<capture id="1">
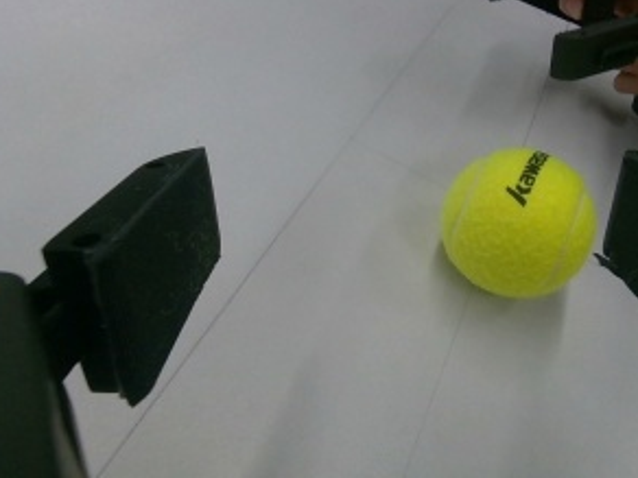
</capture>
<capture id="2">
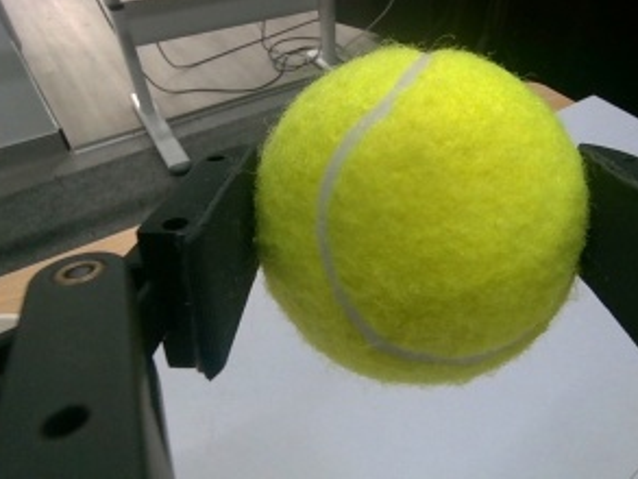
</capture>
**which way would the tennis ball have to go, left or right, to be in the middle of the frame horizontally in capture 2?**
Left

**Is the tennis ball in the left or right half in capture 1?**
Right

